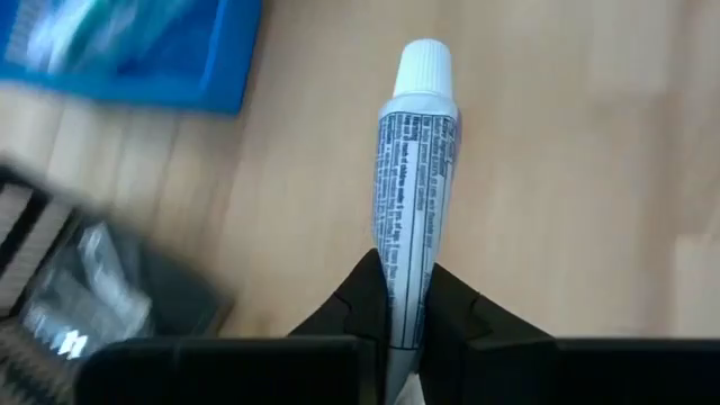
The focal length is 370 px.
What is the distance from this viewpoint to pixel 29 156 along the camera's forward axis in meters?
0.256

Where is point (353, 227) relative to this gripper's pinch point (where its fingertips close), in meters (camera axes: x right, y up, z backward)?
(-0.016, 0.006, -0.104)

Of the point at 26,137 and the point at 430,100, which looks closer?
the point at 430,100

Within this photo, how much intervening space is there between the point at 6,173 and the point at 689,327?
1.209ft

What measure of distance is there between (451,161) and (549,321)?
0.483 feet

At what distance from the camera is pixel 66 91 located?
20.6cm

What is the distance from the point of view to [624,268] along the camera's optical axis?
190 mm

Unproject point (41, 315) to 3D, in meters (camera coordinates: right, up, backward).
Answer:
(-0.195, -0.066, -0.219)

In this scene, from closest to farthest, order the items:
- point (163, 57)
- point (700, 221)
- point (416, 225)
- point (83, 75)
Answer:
point (416, 225) → point (700, 221) → point (83, 75) → point (163, 57)

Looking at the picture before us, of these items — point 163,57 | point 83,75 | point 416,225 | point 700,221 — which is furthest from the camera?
point 163,57

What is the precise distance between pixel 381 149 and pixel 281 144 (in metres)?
0.152

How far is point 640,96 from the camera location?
203 mm

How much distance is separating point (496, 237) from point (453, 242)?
0.023m

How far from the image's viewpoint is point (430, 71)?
0.095 meters

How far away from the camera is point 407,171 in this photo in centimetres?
8.4

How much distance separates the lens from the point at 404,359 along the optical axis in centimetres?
7.7

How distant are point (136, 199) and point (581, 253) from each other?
27.0 centimetres

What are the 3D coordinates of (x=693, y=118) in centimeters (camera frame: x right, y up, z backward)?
(18.0, 4.8, -19.7)

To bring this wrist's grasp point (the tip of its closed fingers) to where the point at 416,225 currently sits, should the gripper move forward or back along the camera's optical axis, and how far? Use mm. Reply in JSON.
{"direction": "back", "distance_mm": 29}

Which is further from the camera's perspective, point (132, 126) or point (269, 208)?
point (132, 126)

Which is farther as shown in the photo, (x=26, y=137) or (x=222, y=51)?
(x=26, y=137)

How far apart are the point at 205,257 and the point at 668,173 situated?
0.268 metres

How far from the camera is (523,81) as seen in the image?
0.701 ft

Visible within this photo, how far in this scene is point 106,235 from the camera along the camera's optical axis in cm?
22.1

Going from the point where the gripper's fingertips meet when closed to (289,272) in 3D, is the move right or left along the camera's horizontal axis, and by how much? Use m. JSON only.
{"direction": "left", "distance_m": 0.053}

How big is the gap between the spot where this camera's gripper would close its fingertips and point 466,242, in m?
0.105

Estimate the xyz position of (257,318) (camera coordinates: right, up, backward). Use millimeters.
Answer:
(-62, -66, -213)
